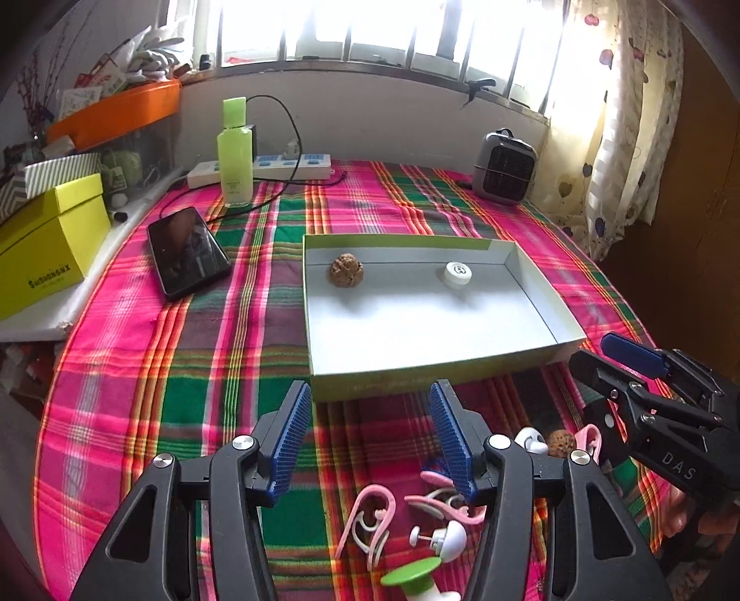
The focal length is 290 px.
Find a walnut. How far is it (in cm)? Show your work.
Position in the image: (346, 271)
Endpoints: (333, 260), (357, 284)
Size in the image = sqrt((357 - 333)^2 + (284 - 260)^2) = 34 px
Actual size: about 3.0 cm
Distance from the camera = focal length * actual size / size in the image = 290 * 3.0 / 34 = 25.6 cm
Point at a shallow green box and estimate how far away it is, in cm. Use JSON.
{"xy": [532, 287], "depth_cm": 27.8}
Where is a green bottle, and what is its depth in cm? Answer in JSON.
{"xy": [236, 153], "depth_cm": 29.3}
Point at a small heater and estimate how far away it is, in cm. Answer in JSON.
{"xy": [507, 169], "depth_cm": 42.9}
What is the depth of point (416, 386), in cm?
18.7
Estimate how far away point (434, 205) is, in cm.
41.1
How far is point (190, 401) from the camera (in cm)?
16.4
